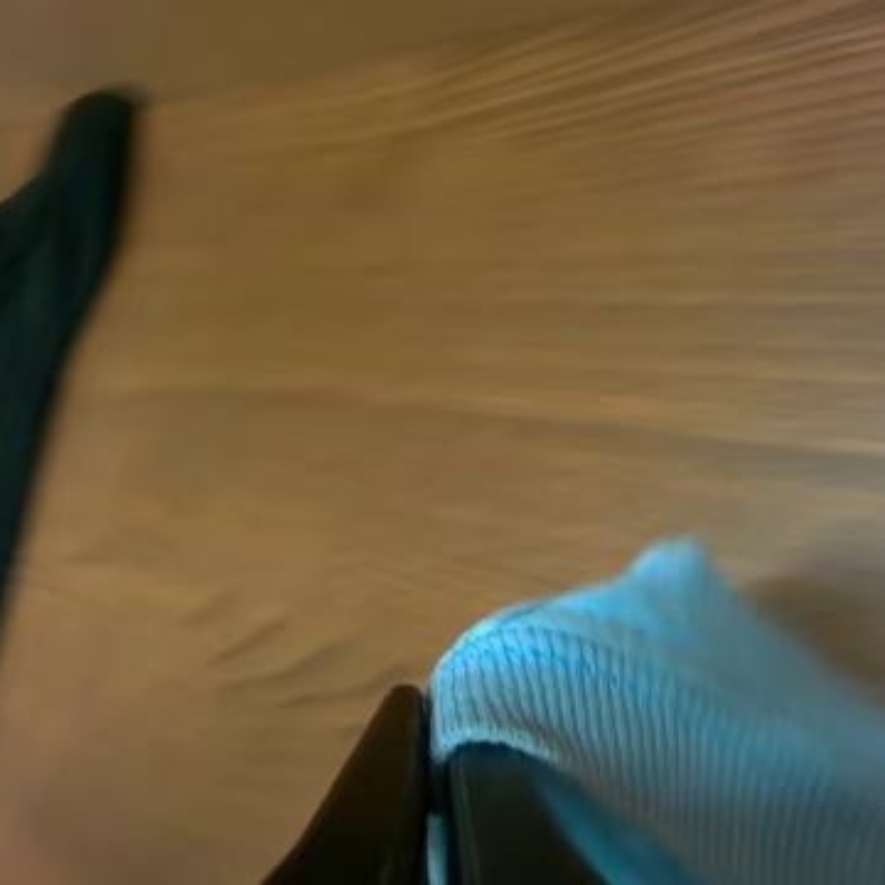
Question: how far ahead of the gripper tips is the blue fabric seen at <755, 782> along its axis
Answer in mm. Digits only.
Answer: 61

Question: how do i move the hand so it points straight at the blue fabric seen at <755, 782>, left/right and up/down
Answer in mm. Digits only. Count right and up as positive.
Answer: (73, -75)

